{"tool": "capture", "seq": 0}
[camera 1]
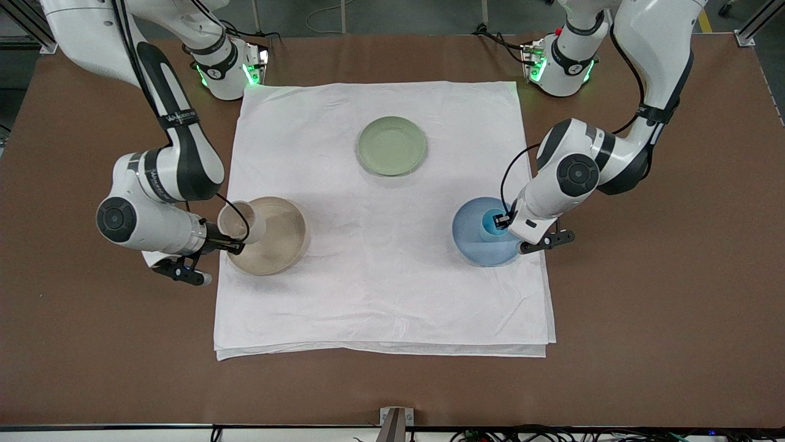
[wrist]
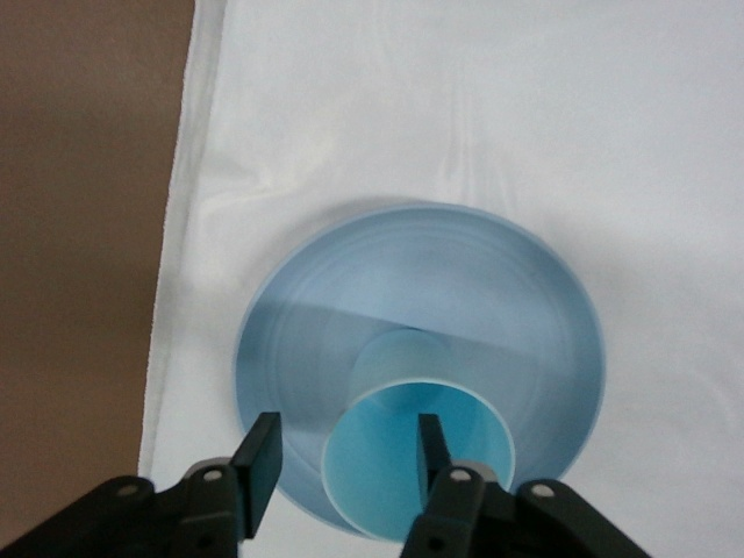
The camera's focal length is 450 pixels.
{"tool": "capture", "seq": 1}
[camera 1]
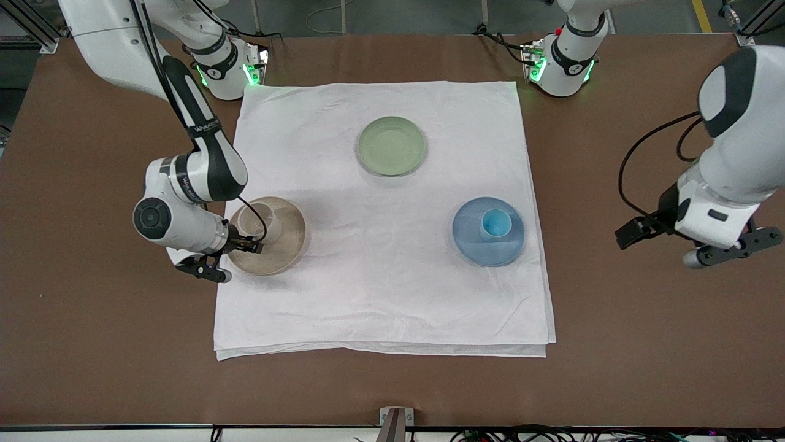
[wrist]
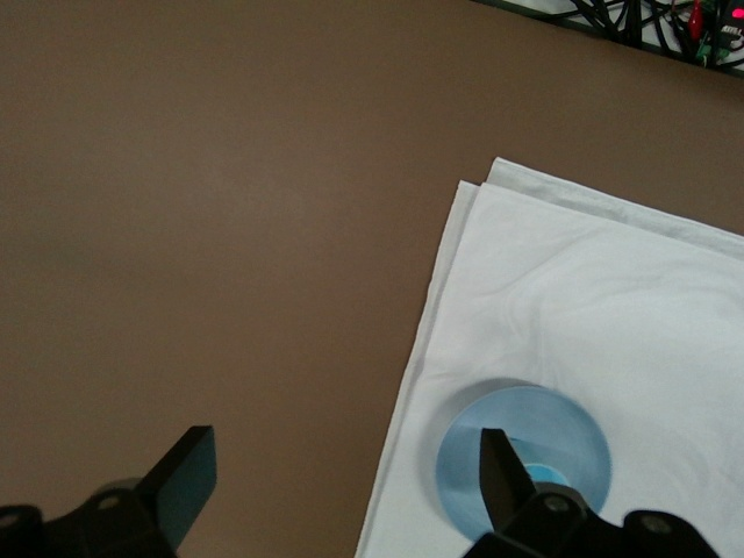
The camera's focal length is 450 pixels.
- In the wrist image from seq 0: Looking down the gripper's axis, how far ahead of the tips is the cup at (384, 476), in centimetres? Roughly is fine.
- 4 centimeters
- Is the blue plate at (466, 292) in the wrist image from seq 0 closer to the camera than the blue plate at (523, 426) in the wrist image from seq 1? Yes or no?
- yes
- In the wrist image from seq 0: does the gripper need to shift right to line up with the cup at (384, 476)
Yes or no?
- yes
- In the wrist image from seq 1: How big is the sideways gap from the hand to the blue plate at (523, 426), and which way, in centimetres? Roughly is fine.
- right by 18 centimeters
